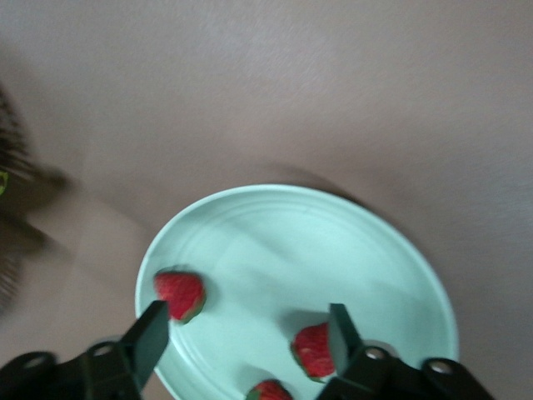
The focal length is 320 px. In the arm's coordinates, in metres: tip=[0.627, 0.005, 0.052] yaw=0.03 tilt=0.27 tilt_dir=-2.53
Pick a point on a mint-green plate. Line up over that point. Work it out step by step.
Mint-green plate: at (280, 252)
Spot straight below the gripper: (272, 277)
Gap right in the image ≈ 0.006 m
Gap up in the image ≈ 0.020 m
Image right, in the arm's axes = (cos(yaw), sin(yaw)) = (cos(0.03), sin(0.03)) = (1.000, 0.030)
Image up, in the arm's axes = (-sin(yaw), cos(yaw)) = (-0.030, 1.000)
Move = gap right · image right + gap up · image up = 0.006 · (1.000, 0.030) + 0.020 · (-0.030, 1.000) = (0.005, 0.020) m
New position = tip + move = (0.627, 0.005) + (0.005, 0.020) = (0.632, 0.025) m
Length of the move = √(0.005² + 0.020²) = 0.021 m
Already lined up (within 0.02 m)? 0.021 ≥ 0.02, so no
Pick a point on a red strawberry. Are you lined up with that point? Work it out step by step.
Red strawberry: at (181, 289)
Spot straight below the gripper: (272, 277)
Gap right in the image ≈ -0.056 m
Gap up in the image ≈ -0.003 m
Image right, in the arm's axes = (cos(yaw), sin(yaw)) = (cos(0.03), sin(0.03)) = (1.000, 0.030)
Image up, in the arm's axes = (-sin(yaw), cos(yaw)) = (-0.030, 1.000)
Move = gap right · image right + gap up · image up = -0.056 · (1.000, 0.030) + (-0.003) · (-0.030, 1.000) = (-0.056, -0.005) m
New position = tip + move = (0.627, 0.005) + (-0.056, -0.005) = (0.571, 0.000) m
Length of the move = √((-0.056)² + (-0.005)²) = 0.056 m
Lined up (within 0.02 m)? 0.056 ≥ 0.02, so no
